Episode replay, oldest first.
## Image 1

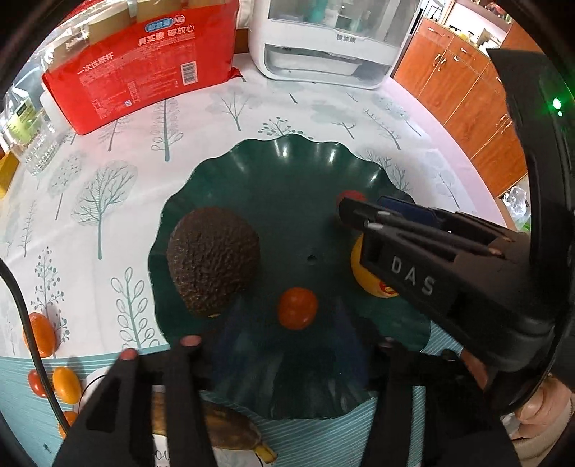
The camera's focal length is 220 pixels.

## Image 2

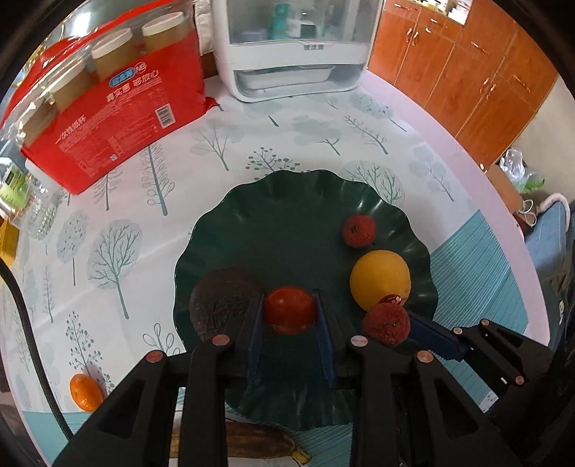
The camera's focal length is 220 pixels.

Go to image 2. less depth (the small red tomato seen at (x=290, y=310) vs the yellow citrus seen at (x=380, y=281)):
the small red tomato
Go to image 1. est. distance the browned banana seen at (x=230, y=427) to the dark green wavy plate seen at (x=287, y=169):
21.7 centimeters
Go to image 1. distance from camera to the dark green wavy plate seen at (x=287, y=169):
20.0 centimeters
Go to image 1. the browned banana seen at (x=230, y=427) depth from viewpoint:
10.4 centimeters
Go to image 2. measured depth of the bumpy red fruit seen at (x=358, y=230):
19.4 centimeters
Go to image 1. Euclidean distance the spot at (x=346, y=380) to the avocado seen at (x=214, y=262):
12.6 centimeters
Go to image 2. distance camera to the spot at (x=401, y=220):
20.4 centimeters
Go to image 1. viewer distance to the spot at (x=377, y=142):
26.2 centimeters
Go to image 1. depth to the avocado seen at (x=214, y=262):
11.9 centimeters
